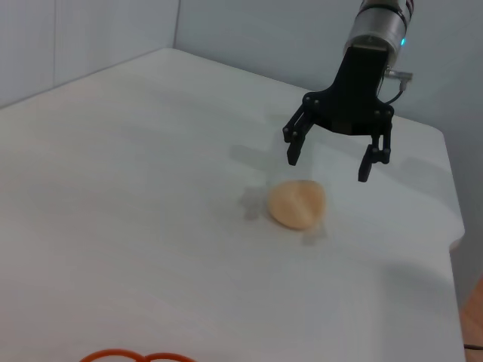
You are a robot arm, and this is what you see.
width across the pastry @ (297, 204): 0.065 m
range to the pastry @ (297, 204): 0.492 m
